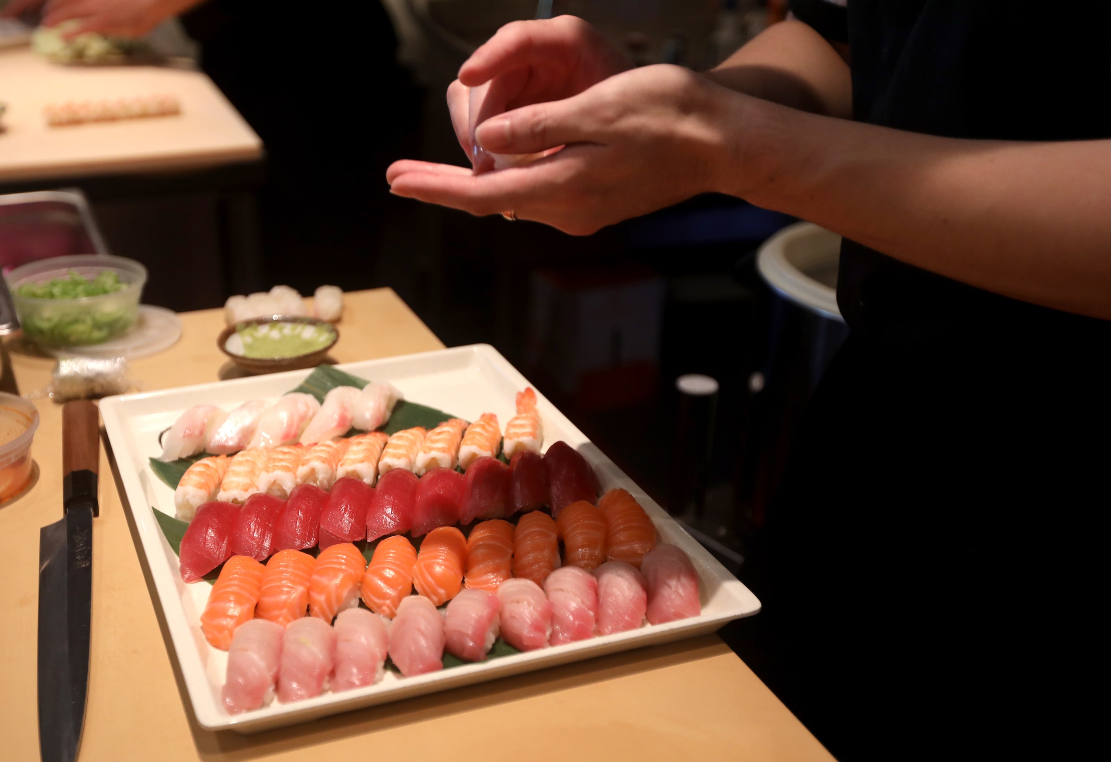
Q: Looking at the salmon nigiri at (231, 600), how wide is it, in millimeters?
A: About 27 millimeters.
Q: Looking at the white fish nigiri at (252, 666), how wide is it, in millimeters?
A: About 28 millimeters.
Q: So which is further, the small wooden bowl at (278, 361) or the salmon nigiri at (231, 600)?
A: The small wooden bowl.
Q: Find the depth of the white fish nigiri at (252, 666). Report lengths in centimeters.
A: About 76.1 centimeters.
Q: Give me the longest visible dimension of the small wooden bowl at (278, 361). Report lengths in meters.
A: About 0.095 meters.
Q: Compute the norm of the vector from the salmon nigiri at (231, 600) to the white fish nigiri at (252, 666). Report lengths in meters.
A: About 0.068 meters.
